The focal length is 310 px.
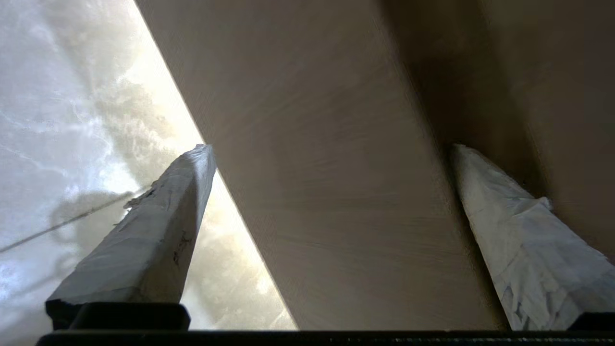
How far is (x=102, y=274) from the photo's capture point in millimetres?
69

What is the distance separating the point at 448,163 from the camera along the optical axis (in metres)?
0.132

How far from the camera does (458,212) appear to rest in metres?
0.131

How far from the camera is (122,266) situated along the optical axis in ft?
0.234
